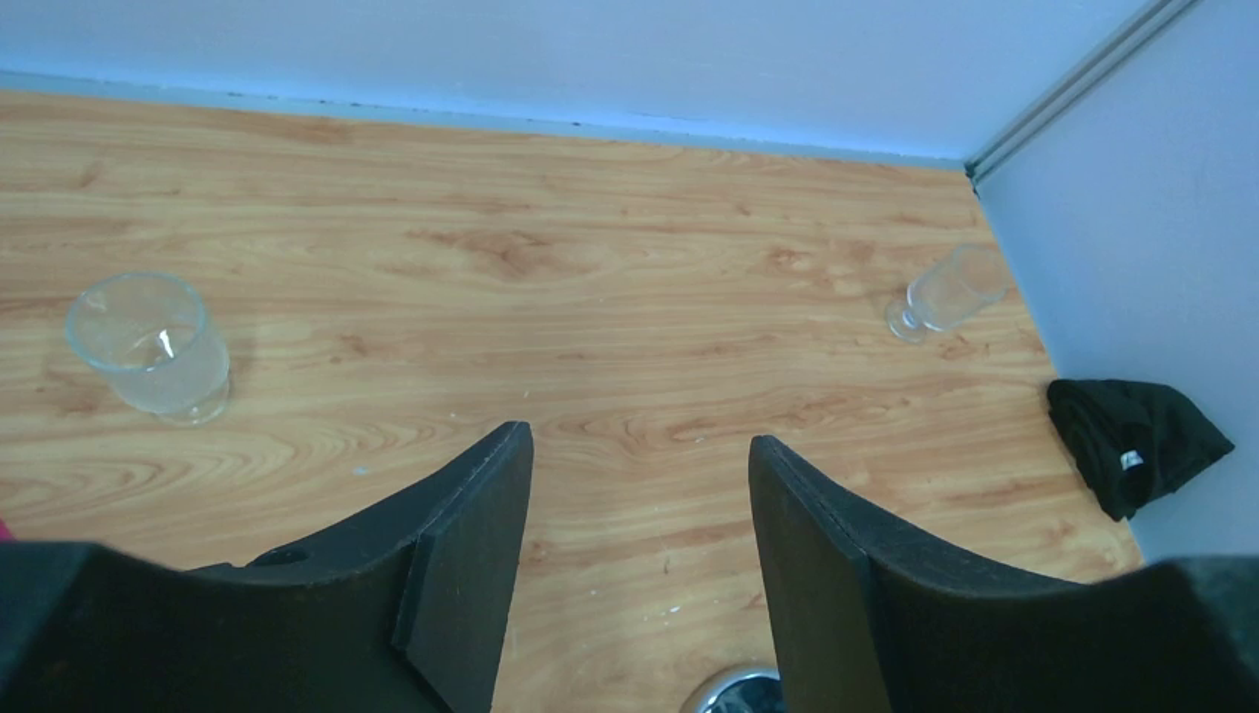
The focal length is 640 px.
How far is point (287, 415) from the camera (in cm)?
48.7
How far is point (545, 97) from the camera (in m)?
0.67
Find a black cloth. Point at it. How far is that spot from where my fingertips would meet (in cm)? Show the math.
Where the fingertips would meet: at (638, 443), depth ≈ 14.9 cm
Black cloth: at (1142, 441), depth ≈ 70.8 cm
Forward = object depth - fingertip depth = 70.8 - 14.9 = 55.9 cm
Right of the fingertips ≈ 56.1 cm
Down from the fingertips ≈ 7.0 cm
Distance = sqrt(forward^2 + right^2 + down^2) = sqrt(55.9^2 + 56.1^2 + 7.0^2) = 79.5 cm
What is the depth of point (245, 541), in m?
0.45
